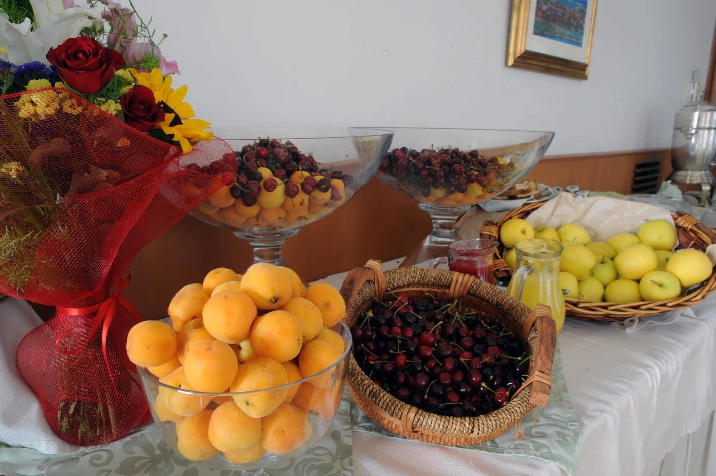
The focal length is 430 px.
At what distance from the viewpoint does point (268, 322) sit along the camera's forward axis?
1.10 feet

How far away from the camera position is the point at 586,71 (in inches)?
64.1

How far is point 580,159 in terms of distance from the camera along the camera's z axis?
1635 millimetres

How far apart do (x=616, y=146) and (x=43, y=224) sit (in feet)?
7.17

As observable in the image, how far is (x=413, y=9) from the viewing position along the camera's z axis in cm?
104

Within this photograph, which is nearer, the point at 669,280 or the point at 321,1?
the point at 669,280

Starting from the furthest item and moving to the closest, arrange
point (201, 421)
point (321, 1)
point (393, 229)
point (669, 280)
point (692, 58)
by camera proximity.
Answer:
point (692, 58)
point (393, 229)
point (321, 1)
point (669, 280)
point (201, 421)

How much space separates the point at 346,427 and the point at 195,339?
22 cm

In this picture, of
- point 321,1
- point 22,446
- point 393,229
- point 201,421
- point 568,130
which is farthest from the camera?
point 568,130

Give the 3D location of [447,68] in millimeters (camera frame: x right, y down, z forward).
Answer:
(240, -454, 1162)

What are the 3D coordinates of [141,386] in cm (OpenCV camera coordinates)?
(-21, 14, 41)

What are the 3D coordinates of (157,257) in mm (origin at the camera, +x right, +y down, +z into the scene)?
(-333, 32, 721)

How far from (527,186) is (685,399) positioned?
0.60 m

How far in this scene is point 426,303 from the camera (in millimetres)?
600

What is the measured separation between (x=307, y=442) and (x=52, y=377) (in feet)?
0.90

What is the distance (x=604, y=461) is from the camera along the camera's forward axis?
1.71 ft

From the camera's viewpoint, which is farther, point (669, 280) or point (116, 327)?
point (669, 280)

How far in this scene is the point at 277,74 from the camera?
85 centimetres

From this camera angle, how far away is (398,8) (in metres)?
1.01

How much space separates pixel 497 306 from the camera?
23.4 inches

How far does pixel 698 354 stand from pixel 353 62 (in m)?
0.86

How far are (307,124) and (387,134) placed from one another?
27 cm
